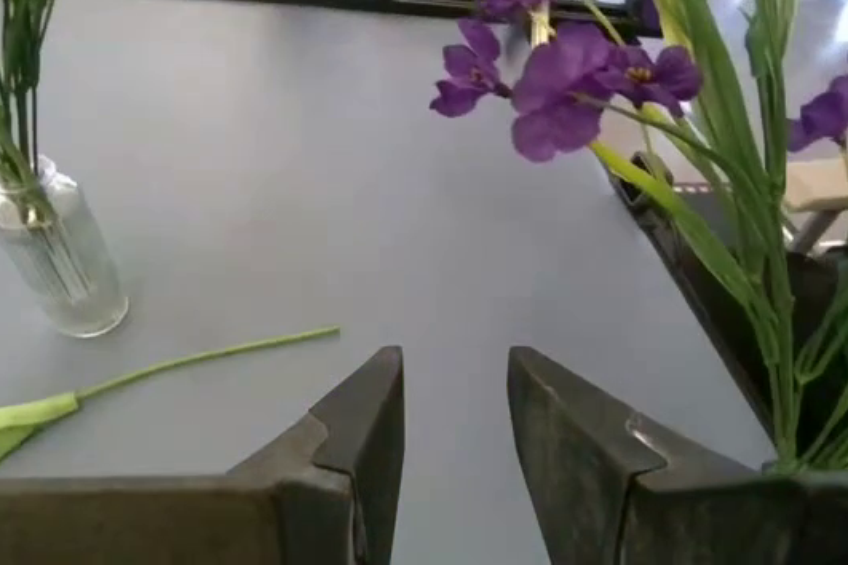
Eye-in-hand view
**Reading the picture as a north-up map, is the loose green stem seen at [133, 377] further north than the purple flowers seen at [564, 71]?
Options: yes | no**
no

**Suppose something hits the loose green stem seen at [133, 377] on the side opposite the purple flowers seen at [564, 71]. Does the loose green stem seen at [133, 377] move left or right in the image?
Options: right | left**
right

**If the arm was aimed at the purple flowers seen at [564, 71] but stopped at the loose green stem seen at [133, 377], on which side of its target did it miss, left or right?
Options: left | right**
left

